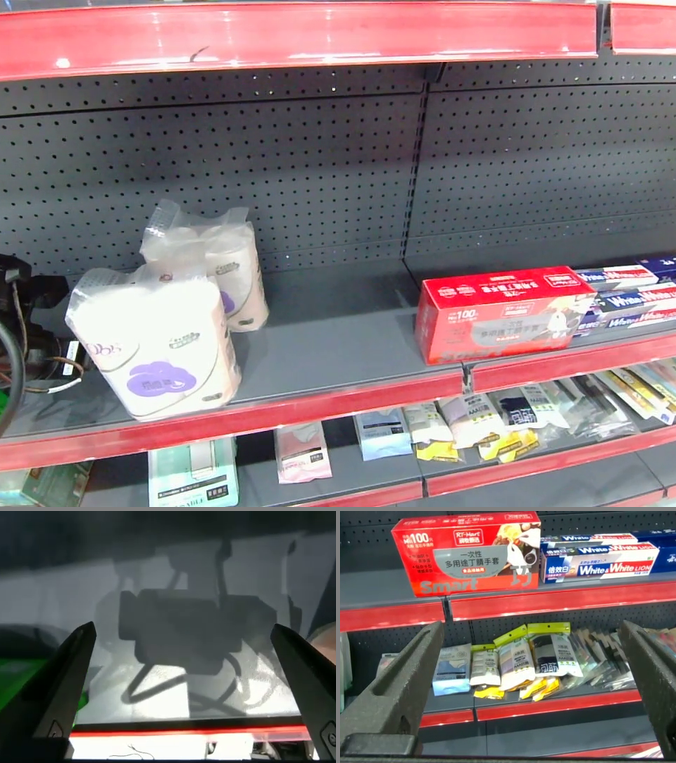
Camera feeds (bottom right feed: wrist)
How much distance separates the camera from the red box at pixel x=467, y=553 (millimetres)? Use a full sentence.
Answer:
From the viewpoint of this photo, the red box at pixel x=467, y=553 is 382 mm away.
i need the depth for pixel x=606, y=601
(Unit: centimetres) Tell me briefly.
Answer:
Measured from the camera, pixel x=606, y=601 is 44.3 cm away.
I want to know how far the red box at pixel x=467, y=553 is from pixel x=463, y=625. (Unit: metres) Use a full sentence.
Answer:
The vector from the red box at pixel x=467, y=553 to pixel x=463, y=625 has a length of 0.451 m.
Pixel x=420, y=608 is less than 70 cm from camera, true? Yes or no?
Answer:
Yes.
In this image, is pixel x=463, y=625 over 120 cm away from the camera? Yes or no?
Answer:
No.
